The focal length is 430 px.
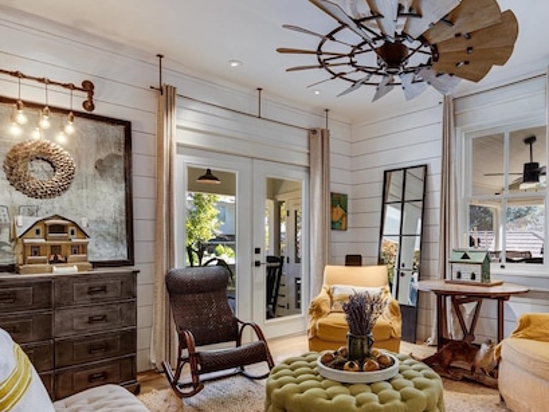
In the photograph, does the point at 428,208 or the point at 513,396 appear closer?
the point at 513,396

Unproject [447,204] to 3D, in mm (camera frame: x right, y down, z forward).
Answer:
(1875, -17, 4425)

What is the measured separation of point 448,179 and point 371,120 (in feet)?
5.11

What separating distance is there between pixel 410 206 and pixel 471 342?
1.83 metres

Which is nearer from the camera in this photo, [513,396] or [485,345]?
[513,396]

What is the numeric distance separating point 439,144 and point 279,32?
2.24 metres

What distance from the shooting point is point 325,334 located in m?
3.67

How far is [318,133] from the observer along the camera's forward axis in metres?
5.42

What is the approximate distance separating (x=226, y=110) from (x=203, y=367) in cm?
272

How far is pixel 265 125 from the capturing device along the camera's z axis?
5089 millimetres

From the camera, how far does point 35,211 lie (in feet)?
11.8

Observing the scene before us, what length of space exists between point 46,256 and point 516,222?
13.9 ft

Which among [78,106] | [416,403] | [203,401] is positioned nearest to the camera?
[416,403]

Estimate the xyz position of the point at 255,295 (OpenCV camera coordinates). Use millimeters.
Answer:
(-200, 1039, 4943)

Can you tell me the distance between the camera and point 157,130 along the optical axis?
422 centimetres

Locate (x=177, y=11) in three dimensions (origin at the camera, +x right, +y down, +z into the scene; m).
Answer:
(-0.70, -1.45, 3.43)

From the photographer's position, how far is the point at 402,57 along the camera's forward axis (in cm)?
267

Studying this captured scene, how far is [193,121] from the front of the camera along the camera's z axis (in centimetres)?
453

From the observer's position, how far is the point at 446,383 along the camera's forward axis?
3330 millimetres

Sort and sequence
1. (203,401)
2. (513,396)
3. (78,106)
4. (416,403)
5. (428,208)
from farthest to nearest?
(428,208) → (78,106) → (203,401) → (513,396) → (416,403)

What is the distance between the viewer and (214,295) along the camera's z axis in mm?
3944

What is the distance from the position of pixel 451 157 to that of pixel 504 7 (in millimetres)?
1757

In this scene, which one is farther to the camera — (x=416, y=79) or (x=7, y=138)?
(x=7, y=138)
